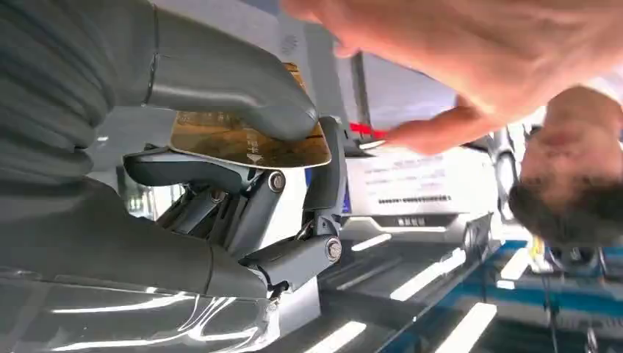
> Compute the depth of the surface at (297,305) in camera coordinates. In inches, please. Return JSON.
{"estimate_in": 150.1}
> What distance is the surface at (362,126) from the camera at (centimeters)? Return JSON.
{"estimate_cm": 181.6}
